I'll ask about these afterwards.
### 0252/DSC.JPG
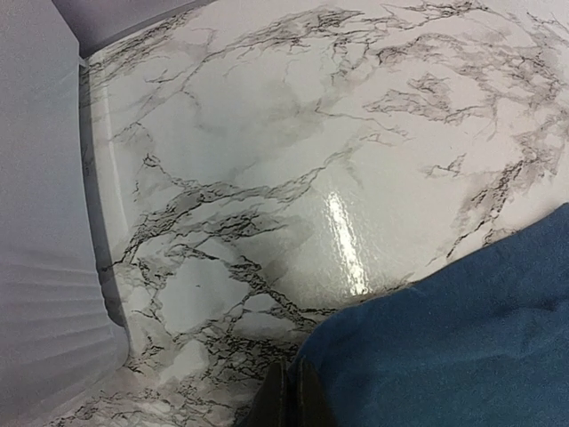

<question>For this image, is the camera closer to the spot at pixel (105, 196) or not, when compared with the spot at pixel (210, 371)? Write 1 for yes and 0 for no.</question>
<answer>0</answer>
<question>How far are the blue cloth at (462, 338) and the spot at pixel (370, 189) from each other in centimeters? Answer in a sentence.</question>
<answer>Taking depth into account, the blue cloth at (462, 338) and the spot at pixel (370, 189) are 10.7 centimeters apart.</answer>
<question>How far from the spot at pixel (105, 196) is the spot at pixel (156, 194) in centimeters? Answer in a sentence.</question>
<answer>The spot at pixel (156, 194) and the spot at pixel (105, 196) are 4.4 centimeters apart.</answer>
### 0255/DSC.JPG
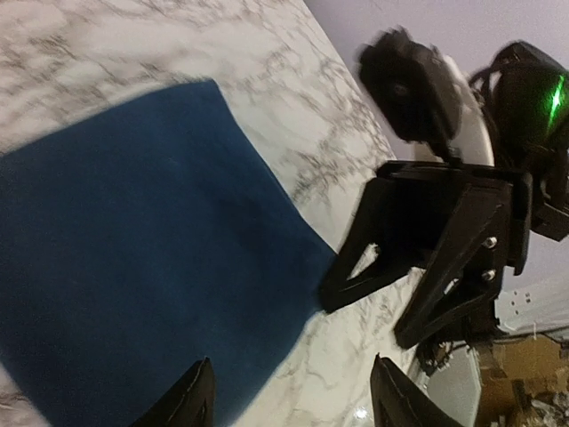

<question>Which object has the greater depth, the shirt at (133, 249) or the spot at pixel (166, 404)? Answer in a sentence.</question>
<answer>When the shirt at (133, 249) and the spot at pixel (166, 404) are compared by camera distance, the farther is the shirt at (133, 249).</answer>
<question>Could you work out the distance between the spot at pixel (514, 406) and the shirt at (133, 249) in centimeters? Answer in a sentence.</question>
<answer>A string stretched from the spot at pixel (514, 406) to the shirt at (133, 249) would measure 321.8 centimeters.</answer>
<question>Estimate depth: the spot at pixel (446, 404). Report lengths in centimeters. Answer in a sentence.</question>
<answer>From the viewpoint of this photo, the spot at pixel (446, 404) is 51.0 centimeters away.</answer>
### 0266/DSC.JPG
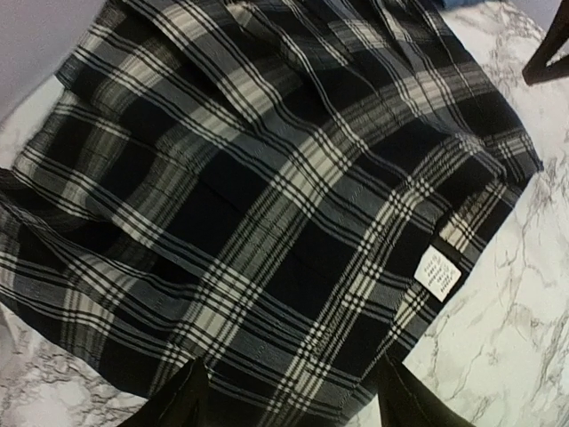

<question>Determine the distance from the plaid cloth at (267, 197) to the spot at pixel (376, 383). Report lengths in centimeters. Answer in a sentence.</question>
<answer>The actual distance between the plaid cloth at (267, 197) and the spot at pixel (376, 383) is close to 16.0 centimeters.</answer>
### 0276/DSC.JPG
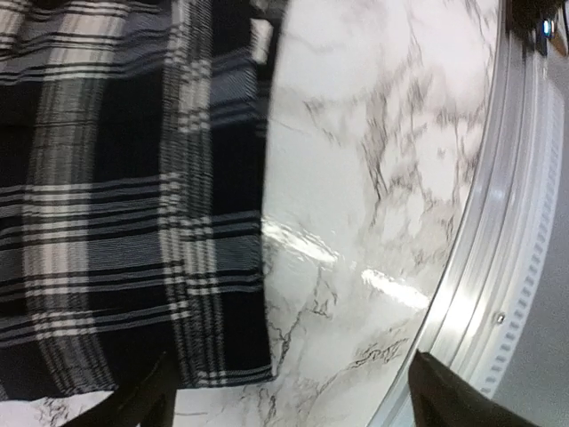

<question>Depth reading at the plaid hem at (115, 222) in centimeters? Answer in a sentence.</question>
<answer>The estimated depth of the plaid hem at (115, 222) from the camera is 14.7 centimeters.</answer>
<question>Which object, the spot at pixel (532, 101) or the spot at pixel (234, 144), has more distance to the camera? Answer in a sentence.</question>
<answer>Between the spot at pixel (532, 101) and the spot at pixel (234, 144), the one lying at greater depth is the spot at pixel (532, 101).</answer>
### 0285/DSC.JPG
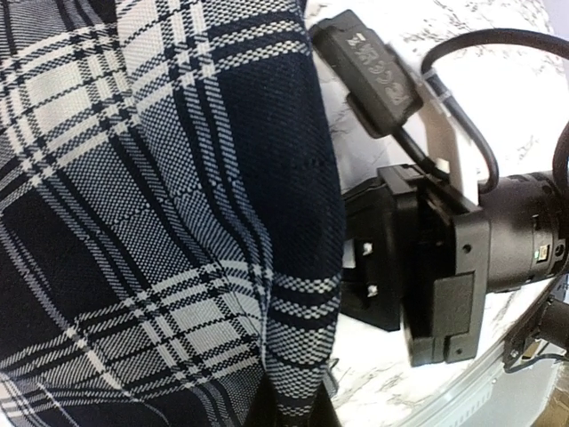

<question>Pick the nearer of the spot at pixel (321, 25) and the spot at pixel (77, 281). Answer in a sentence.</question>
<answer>Depth-wise, of the spot at pixel (321, 25) and the spot at pixel (77, 281), the nearer is the spot at pixel (321, 25).</answer>
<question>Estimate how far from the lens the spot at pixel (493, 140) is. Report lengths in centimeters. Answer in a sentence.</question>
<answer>The distance from the camera to the spot at pixel (493, 140) comes out to 22.5 centimeters.</answer>
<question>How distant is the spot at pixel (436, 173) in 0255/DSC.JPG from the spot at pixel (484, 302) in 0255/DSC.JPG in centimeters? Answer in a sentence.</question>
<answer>Between the spot at pixel (484, 302) in 0255/DSC.JPG and the spot at pixel (436, 173) in 0255/DSC.JPG, the distance is 7.8 centimeters.</answer>
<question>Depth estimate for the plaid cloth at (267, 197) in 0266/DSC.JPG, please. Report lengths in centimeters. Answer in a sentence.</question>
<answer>The plaid cloth at (267, 197) in 0266/DSC.JPG has a depth from the camera of 21.3 centimeters.</answer>
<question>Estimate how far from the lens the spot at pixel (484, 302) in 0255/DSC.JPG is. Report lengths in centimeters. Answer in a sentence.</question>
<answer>The spot at pixel (484, 302) in 0255/DSC.JPG sits 13.5 centimeters from the camera.</answer>
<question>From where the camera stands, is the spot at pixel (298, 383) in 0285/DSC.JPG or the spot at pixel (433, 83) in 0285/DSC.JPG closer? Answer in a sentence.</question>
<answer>Looking at the spot at pixel (298, 383) in 0285/DSC.JPG and the spot at pixel (433, 83) in 0285/DSC.JPG, the camera sits closer to the spot at pixel (298, 383) in 0285/DSC.JPG.</answer>
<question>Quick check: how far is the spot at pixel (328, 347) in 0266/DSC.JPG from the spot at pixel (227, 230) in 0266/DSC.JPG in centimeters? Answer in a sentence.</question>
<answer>The vector from the spot at pixel (328, 347) in 0266/DSC.JPG to the spot at pixel (227, 230) in 0266/DSC.JPG has a length of 10.8 centimeters.</answer>
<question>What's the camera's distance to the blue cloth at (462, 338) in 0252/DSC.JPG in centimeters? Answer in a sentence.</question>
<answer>Seen from the camera, the blue cloth at (462, 338) in 0252/DSC.JPG lies at a depth of 15.0 centimeters.</answer>
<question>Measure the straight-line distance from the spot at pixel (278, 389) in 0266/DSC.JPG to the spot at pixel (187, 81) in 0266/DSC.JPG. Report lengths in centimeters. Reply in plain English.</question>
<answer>Straight-line distance, the spot at pixel (278, 389) in 0266/DSC.JPG to the spot at pixel (187, 81) in 0266/DSC.JPG: 24.0 centimeters.</answer>
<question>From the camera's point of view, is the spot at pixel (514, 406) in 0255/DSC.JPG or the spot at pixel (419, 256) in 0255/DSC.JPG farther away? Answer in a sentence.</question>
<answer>As for the spot at pixel (419, 256) in 0255/DSC.JPG and the spot at pixel (514, 406) in 0255/DSC.JPG, the farther away is the spot at pixel (514, 406) in 0255/DSC.JPG.</answer>
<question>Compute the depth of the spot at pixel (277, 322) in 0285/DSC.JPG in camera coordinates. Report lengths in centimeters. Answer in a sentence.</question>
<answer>The camera is separated from the spot at pixel (277, 322) in 0285/DSC.JPG by 7.3 centimeters.</answer>
